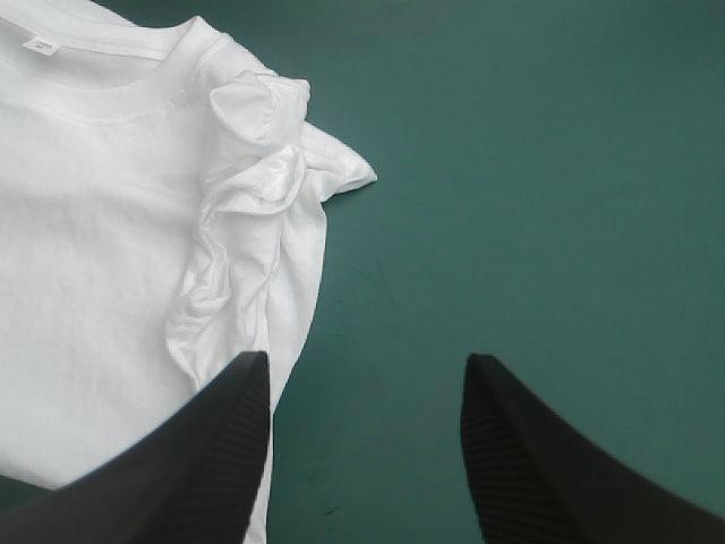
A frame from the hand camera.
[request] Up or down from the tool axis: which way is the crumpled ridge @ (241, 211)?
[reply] Move the gripper down.
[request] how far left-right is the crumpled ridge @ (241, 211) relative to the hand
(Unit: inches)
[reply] Looks like 2.8 in left.
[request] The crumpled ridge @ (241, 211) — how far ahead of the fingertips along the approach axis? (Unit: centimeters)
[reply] Still 20.3 cm.
